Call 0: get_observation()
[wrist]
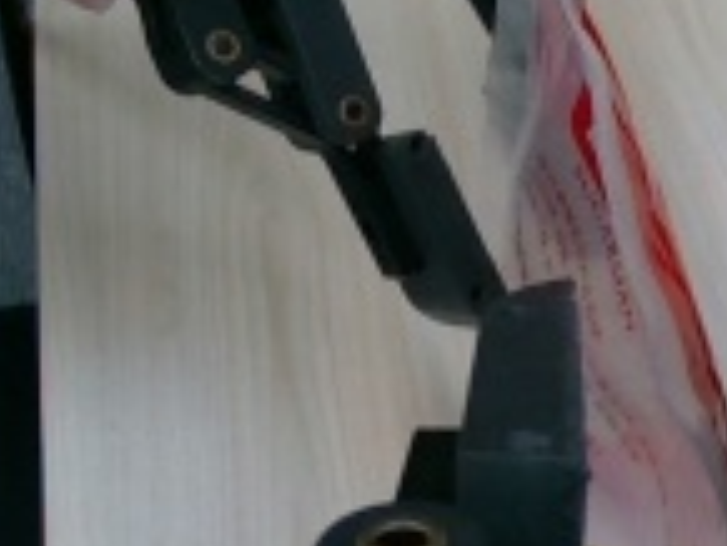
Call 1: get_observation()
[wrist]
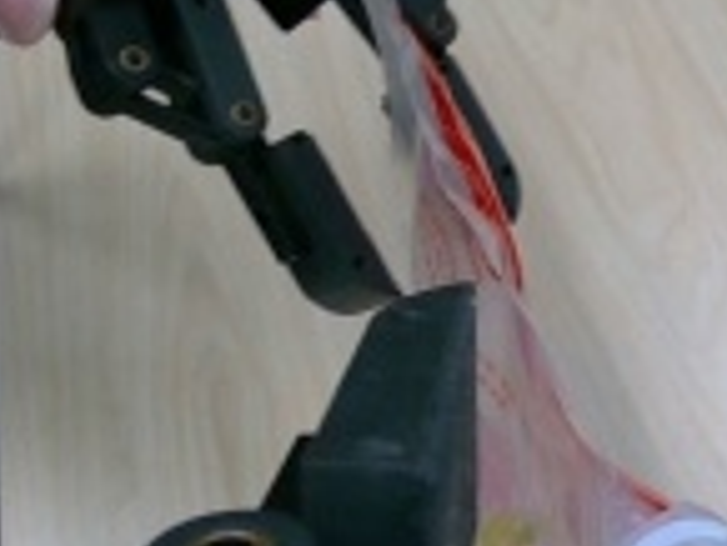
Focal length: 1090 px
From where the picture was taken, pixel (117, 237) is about 42.4 centimeters away.
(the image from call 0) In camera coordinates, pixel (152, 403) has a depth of 33.1 centimeters.
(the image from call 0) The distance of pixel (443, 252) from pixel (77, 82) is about 23.9 centimeters.
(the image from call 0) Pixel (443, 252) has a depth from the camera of 18.4 centimeters.
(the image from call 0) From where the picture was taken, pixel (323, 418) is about 32.2 centimeters away.
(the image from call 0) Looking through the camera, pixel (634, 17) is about 38.1 centimeters away.
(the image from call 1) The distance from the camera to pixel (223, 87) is 21.7 centimeters.
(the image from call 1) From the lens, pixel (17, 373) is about 39.0 centimeters away.
